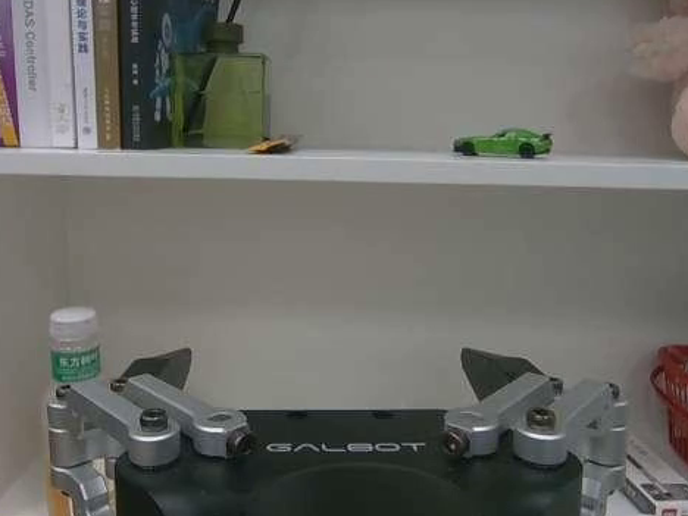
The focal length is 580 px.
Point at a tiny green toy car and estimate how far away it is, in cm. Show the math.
Location: (512, 141)
Edge pixels: (455, 139), (552, 144)
Apparent size = √((552 − 455)² + (144 − 139)²) = 97 px
Physical size ≈ 8.1 cm
Distance from the camera = focal length × physical size / apparent size = 580 × 8.1 / 97 = 48.4 cm
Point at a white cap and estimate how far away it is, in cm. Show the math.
Location: (71, 322)
Edge pixels: (50, 324), (97, 324)
Apparent size = 97 − 50 = 47 px
Physical size ≈ 3.8 cm
Distance from the camera = focal length × physical size / apparent size = 580 × 3.8 / 47 = 46.9 cm
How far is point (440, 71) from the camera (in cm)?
66.2
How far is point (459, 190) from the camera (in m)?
0.670
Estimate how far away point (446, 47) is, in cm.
65.7
